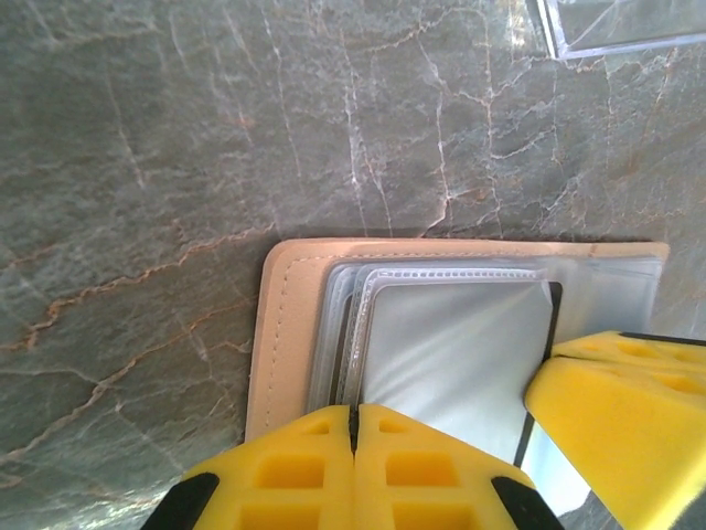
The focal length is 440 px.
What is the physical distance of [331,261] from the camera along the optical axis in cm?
8.5

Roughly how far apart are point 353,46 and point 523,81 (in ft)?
0.149

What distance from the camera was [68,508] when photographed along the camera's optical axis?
0.253 feet

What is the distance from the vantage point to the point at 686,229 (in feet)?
0.568

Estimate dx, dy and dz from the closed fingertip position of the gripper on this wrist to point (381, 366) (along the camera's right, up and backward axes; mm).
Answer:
(6, 13, -3)

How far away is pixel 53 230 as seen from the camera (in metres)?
0.061

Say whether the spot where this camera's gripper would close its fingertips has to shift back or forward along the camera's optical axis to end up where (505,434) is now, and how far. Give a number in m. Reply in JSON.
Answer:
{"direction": "forward", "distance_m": 0.034}

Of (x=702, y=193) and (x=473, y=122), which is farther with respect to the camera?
(x=702, y=193)

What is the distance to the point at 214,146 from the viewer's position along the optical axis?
68 millimetres

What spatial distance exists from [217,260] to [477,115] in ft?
0.205

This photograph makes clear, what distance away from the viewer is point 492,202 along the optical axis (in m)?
0.106

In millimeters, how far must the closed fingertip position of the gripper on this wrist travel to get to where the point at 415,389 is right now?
19

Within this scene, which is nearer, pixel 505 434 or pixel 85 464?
pixel 85 464

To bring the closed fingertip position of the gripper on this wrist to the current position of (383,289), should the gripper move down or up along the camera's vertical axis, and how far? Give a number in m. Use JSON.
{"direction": "up", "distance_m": 0.030}

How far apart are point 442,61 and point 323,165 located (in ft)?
0.105

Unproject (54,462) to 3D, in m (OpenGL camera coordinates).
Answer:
(-0.050, -0.033, -0.073)

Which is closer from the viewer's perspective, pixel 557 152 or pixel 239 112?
pixel 239 112

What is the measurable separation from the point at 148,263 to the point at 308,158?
32mm

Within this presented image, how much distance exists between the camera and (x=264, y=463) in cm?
6.9

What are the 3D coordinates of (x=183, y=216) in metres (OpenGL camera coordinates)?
(-0.026, 0.008, -0.069)

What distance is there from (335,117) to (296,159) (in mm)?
10

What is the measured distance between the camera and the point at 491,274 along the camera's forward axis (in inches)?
4.20

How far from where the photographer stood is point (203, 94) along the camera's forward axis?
0.064m

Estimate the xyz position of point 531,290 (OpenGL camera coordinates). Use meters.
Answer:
(0.049, -0.007, -0.116)

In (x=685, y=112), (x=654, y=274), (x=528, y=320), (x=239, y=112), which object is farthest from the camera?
(x=654, y=274)

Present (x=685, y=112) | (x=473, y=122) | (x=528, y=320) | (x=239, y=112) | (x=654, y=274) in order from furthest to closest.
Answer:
(x=654, y=274)
(x=685, y=112)
(x=528, y=320)
(x=473, y=122)
(x=239, y=112)

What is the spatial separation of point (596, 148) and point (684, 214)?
0.253 ft
